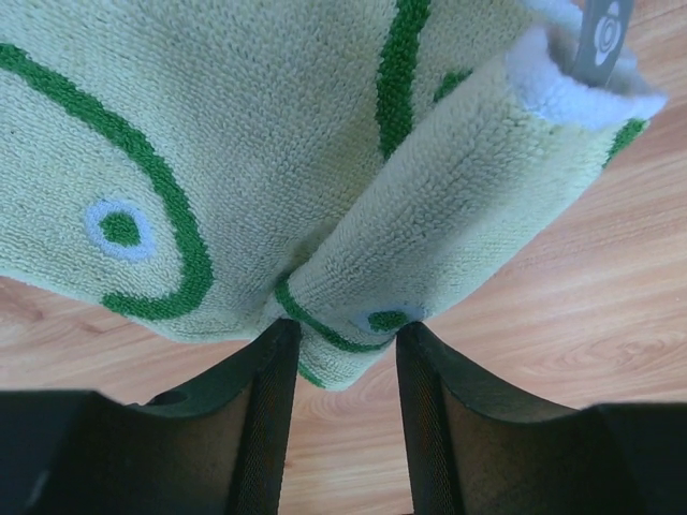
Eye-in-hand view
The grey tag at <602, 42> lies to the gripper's right.
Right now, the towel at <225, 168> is 0.072 meters from the gripper tips.
